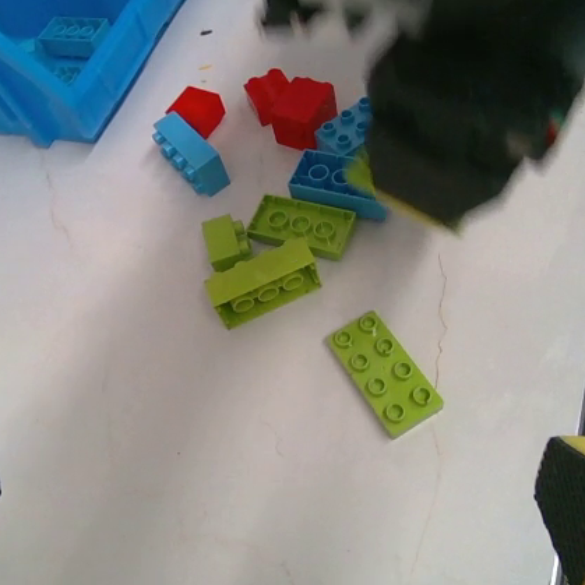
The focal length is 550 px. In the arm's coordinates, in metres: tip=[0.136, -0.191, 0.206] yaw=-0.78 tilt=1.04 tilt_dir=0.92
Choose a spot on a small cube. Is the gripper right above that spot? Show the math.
Small cube: at (222, 239)
Going straight down, the gripper lands at: (359, 562)
Offset right in the picture ≈ -0.061 m
Offset up in the picture ≈ 0.172 m
Picture right, in the arm's axes = (cos(yaw), sin(yaw)) = (cos(-0.78), sin(-0.78)) = (0.711, -0.703)
Picture up, in the arm's axes = (-sin(yaw), cos(yaw)) = (0.703, 0.711)
Move = offset right × picture right + offset up × picture up = -0.061 × (0.711, -0.703) + 0.172 × (0.703, 0.711) = (0.078, 0.165) m
Goal = tip + move = (0.136, -0.191) + (0.078, 0.165) = (0.214, -0.026) m
Length of the move = √(0.078² + 0.165²) = 0.183 m
Lined up (within 0.02 m)? 0.183 ≥ 0.02, so no
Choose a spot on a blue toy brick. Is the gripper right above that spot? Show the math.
Blue toy brick: at (193, 152)
Going straight down, the gripper lands at: (359, 562)
Offset right in the picture ≈ -0.084 m
Offset up in the picture ≈ 0.248 m
Picture right, in the arm's axes = (cos(yaw), sin(yaw)) = (cos(-0.78), sin(-0.78)) = (0.711, -0.703)
Picture up, in the arm's axes = (-sin(yaw), cos(yaw)) = (0.703, 0.711)
Move = offset right × picture right + offset up × picture up = -0.084 × (0.711, -0.703) + 0.248 × (0.703, 0.711) = (0.115, 0.235) m
Goal = tip + move = (0.136, -0.191) + (0.115, 0.235) = (0.251, 0.044) m
Length of the move = √(0.115² + 0.235²) = 0.262 m
Lined up (within 0.02 m)? 0.262 ≥ 0.02, so no
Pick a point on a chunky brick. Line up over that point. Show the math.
Chunky brick: at (263, 284)
Going straight down, the gripper lands at: (359, 562)
Offset right in the picture ≈ -0.036 m
Offset up in the picture ≈ 0.137 m
Picture right, in the arm's axes = (cos(yaw), sin(yaw)) = (cos(-0.78), sin(-0.78)) = (0.711, -0.703)
Picture up, in the arm's axes = (-sin(yaw), cos(yaw)) = (0.703, 0.711)
Move = offset right × picture right + offset up × picture up = -0.036 × (0.711, -0.703) + 0.137 × (0.703, 0.711) = (0.071, 0.123) m
Goal = tip + move = (0.136, -0.191) + (0.071, 0.123) = (0.207, -0.068) m
Length of the move = √(0.071² + 0.123²) = 0.142 m
Lined up already (within 0.02 m)? 0.142 ≥ 0.02, so no
